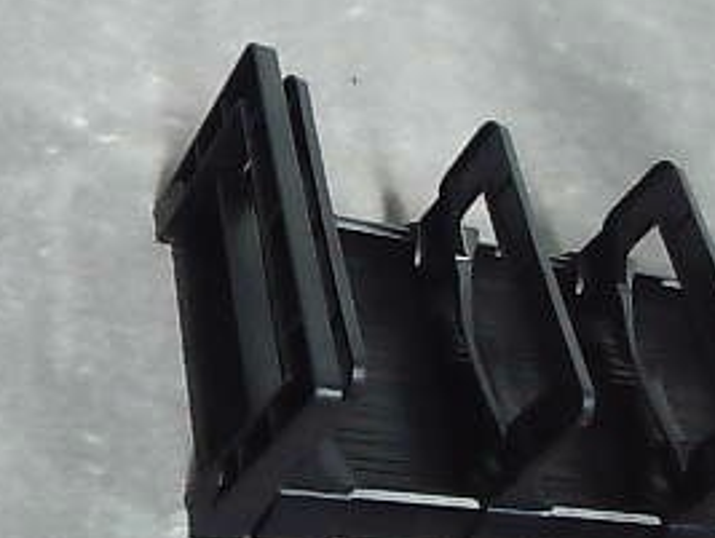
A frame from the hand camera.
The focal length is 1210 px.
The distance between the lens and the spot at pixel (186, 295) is 0.383m.
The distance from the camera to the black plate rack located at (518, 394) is 0.376m.
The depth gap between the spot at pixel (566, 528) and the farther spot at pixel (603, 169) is 0.164m.
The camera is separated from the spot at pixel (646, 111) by 0.593m.
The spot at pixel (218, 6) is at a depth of 0.491m.
